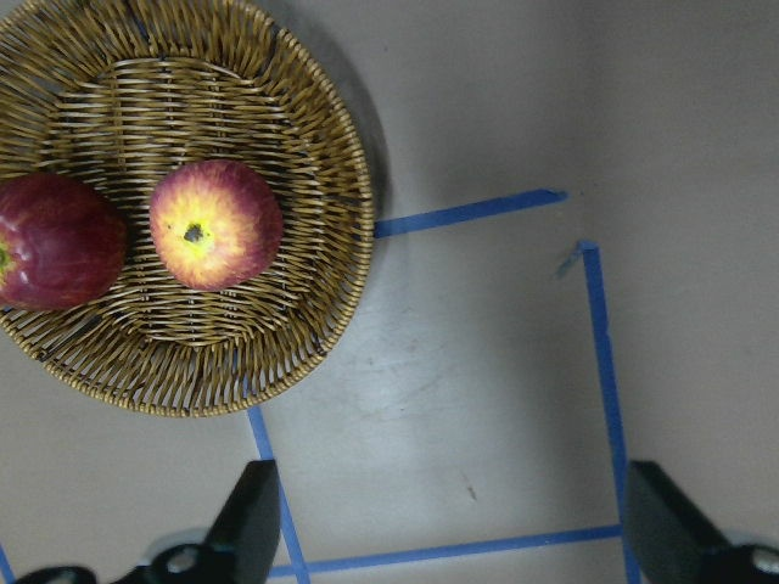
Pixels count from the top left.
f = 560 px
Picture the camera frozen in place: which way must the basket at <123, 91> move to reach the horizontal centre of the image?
right
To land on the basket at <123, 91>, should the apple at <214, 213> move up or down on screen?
up
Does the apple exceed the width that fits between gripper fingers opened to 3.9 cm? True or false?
true
